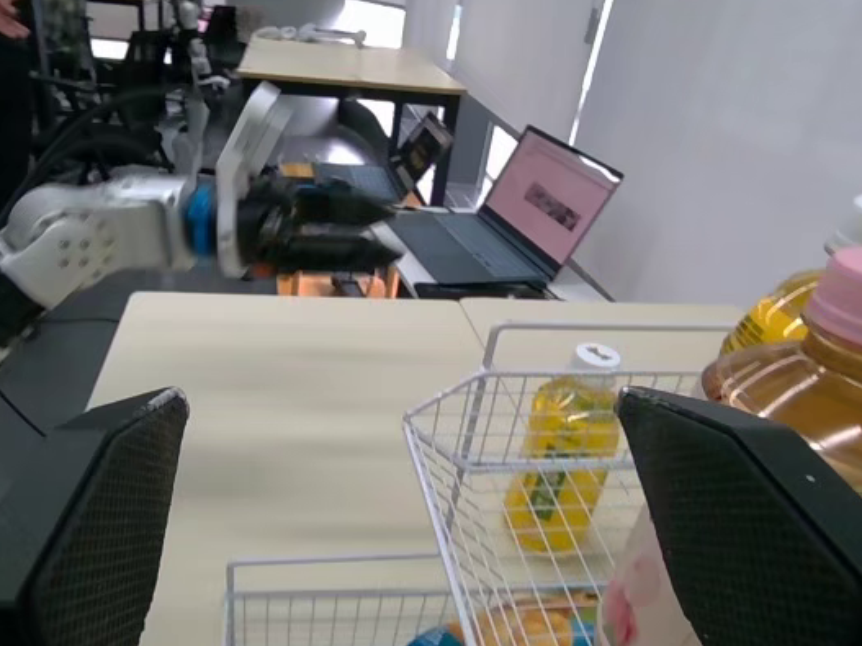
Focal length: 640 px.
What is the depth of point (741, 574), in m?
0.07
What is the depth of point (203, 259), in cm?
42.6
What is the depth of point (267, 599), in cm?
40.7
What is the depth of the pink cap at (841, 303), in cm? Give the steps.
Actual span ~ 2.1 cm
Opposite edges: (841, 251), (841, 337)
Apparent span = 337 - 251 = 86 px
Distance from the camera = focal length * actual span / apparent span = 640 * 2.1 / 86 = 15.6 cm
